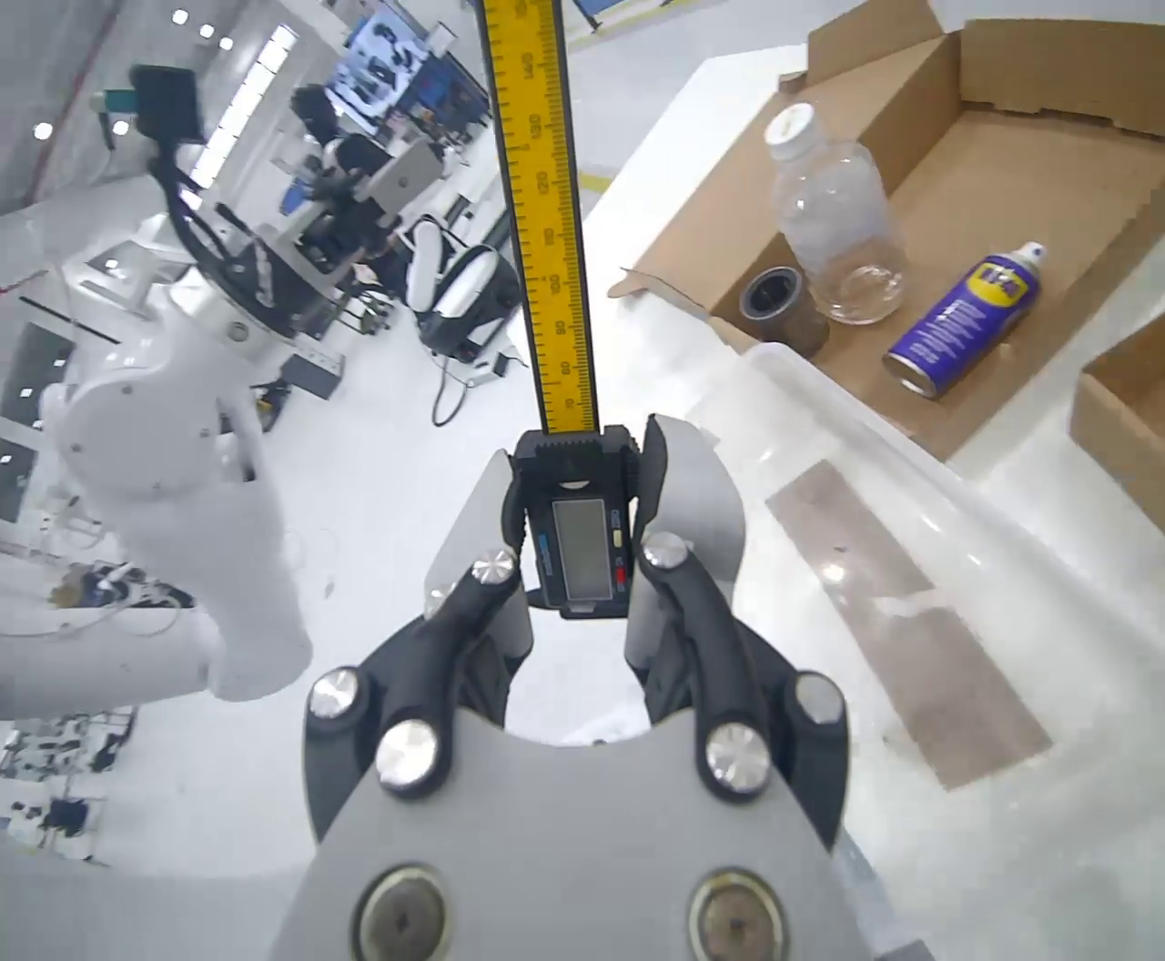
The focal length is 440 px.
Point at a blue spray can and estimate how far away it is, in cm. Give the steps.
Pixel: (964, 318)
Opposite edges: (948, 292), (998, 342)
Apparent size = sqrt((998 - 948)^2 + (342 - 292)^2) = 71 px
True size ≈ 4.6 cm
Distance from the camera = focal length * true size / apparent size = 440 * 4.6 / 71 = 28.5 cm
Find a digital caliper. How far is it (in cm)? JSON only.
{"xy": [533, 227], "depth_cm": 9.9}
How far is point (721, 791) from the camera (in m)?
0.05
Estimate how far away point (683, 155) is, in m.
0.66
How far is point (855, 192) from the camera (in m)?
0.27
